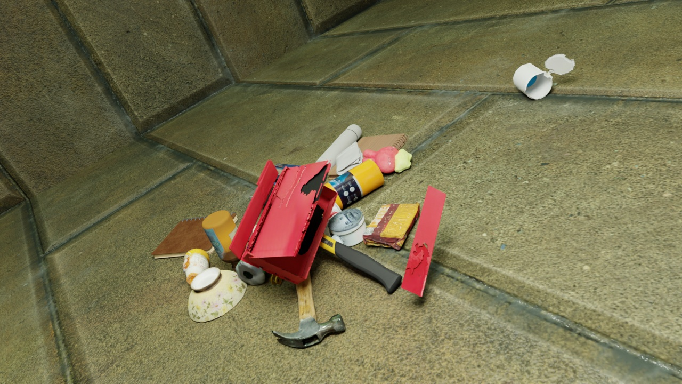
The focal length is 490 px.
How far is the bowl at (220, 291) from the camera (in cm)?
109.8
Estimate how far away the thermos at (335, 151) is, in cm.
150.5
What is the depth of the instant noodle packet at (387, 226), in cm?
105.9
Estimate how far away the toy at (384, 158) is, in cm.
130.0
